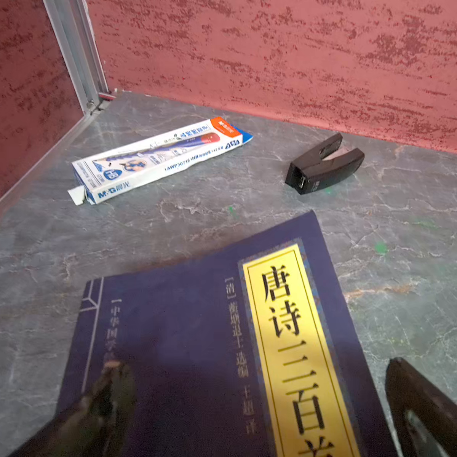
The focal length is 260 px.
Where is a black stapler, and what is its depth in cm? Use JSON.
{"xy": [324, 166], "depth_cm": 29.1}
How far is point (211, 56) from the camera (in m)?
0.374
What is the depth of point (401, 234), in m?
0.280
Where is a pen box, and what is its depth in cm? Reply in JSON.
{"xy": [158, 162], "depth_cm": 27.1}
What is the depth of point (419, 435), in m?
0.080
